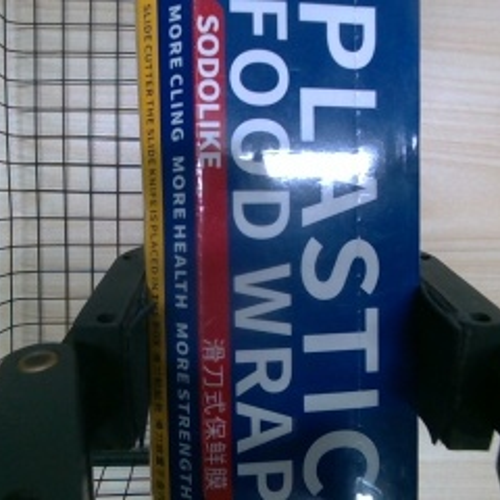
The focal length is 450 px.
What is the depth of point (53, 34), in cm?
21.0
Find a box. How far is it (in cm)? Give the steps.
Pixel: (280, 94)
Edge pixels: (146, 250), (417, 250)
Size in the image = 417 - 146 = 271 px
Actual size ≈ 4.9 cm
Distance from the camera = focal length * actual size / size in the image = 450 * 4.9 / 271 = 8.1 cm
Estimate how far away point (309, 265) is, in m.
0.079
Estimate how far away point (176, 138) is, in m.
0.077
